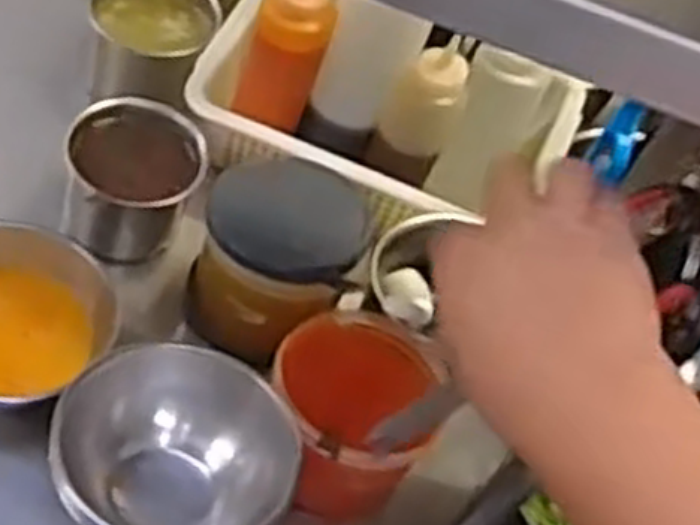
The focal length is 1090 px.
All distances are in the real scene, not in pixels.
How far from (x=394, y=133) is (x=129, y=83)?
0.248m

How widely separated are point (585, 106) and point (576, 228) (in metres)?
0.588

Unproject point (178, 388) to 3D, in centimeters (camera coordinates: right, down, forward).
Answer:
(-11.8, 8.6, 75.3)

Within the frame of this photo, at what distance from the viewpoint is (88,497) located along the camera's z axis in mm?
758

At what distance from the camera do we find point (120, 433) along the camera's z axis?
76.4 centimetres

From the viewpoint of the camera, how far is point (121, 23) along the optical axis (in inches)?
40.80

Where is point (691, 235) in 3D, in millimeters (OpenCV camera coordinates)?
(148, -9, 565)

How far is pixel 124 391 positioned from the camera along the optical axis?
29.11 inches

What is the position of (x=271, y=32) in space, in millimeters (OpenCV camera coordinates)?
(-71, -187, 944)

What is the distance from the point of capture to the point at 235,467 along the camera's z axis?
2.572 ft

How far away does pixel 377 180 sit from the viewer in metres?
0.969

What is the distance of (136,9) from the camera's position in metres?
1.049

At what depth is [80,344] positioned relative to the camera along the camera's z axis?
832 mm

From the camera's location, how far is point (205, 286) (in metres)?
0.911
